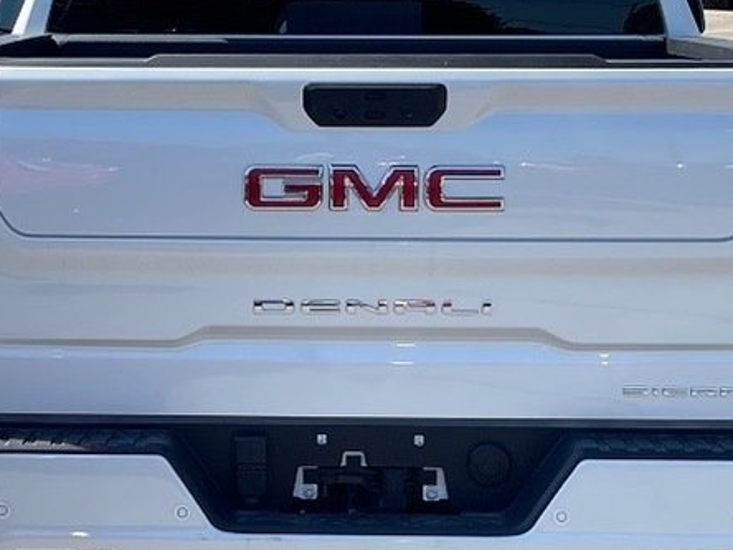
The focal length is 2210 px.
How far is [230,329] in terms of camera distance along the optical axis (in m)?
4.53

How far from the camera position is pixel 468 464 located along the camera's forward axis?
4633mm

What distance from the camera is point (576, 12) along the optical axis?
6300mm

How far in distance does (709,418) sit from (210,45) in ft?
5.74

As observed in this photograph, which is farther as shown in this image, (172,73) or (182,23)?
(182,23)

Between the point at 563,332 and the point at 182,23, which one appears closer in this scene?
the point at 563,332

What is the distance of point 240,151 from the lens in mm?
4449

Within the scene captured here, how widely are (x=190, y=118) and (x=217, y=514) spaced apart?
807 millimetres

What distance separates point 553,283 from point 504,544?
535 mm

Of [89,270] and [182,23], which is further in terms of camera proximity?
[182,23]

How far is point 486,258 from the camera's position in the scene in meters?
4.50

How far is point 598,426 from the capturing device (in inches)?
180

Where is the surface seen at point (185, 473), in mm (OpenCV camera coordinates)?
(-368, 403, 4503)

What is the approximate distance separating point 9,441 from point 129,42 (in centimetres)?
151

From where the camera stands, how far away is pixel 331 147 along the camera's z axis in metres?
4.47

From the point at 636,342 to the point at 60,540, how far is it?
124 centimetres

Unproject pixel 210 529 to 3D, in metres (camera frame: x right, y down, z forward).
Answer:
(-0.32, 0.51, 4.48)

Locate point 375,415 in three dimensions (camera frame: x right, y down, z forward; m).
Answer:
(0.02, 0.29, 4.56)

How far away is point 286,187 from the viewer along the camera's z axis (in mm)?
4464

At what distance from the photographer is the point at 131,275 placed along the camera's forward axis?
14.8ft
